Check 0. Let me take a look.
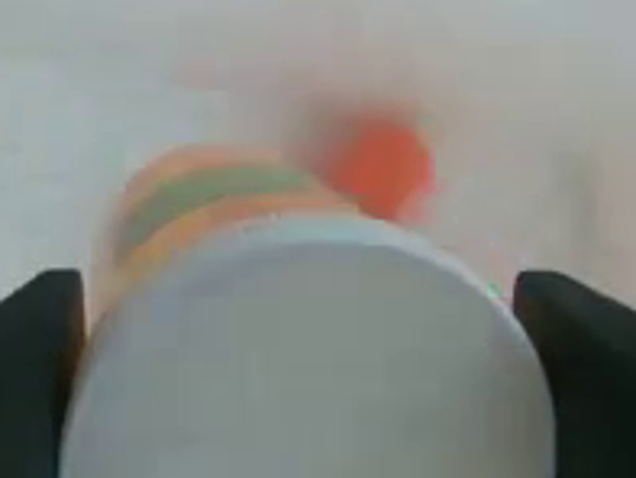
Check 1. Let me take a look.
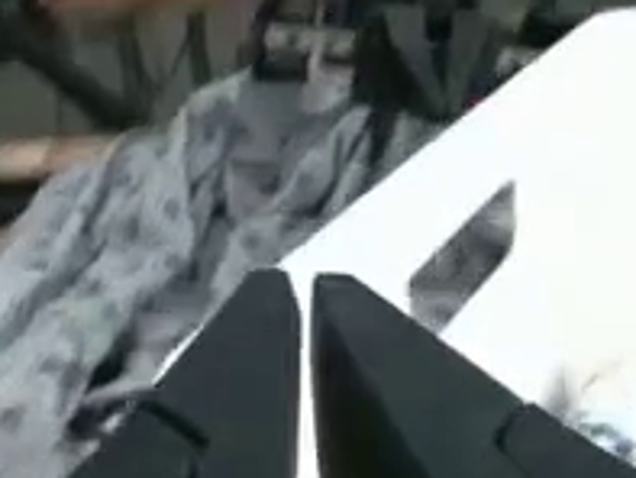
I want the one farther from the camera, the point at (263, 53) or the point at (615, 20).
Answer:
the point at (263, 53)
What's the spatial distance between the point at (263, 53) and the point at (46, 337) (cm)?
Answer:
roughly 19.6 cm
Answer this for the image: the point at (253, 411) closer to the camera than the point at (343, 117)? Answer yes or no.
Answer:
yes
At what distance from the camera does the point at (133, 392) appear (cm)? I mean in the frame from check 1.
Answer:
roughly 51.8 cm
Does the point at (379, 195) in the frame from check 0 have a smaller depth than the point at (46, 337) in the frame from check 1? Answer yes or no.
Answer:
yes
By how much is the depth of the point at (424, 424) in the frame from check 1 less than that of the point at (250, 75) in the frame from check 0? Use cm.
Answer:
27.3 cm
